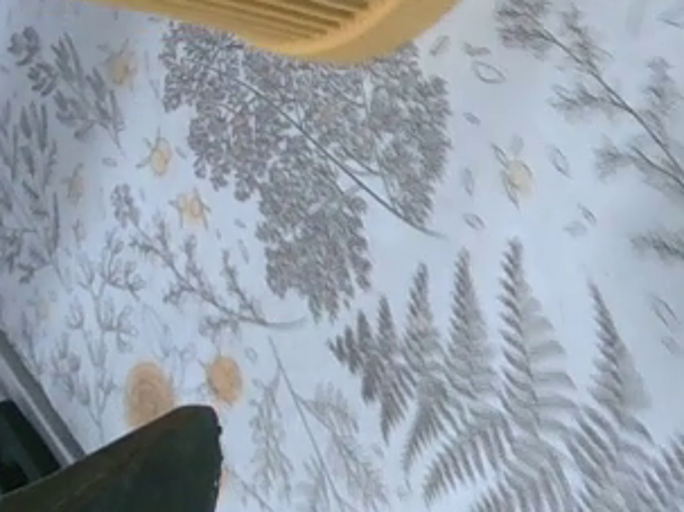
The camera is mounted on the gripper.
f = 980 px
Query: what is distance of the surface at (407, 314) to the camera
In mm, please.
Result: 313
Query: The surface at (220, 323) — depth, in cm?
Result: 38.7
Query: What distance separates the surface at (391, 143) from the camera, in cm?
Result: 31.4
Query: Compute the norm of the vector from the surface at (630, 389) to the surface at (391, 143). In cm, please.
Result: 11.2
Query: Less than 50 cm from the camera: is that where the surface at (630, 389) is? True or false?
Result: True
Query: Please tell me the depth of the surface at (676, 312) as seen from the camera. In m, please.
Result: 0.242
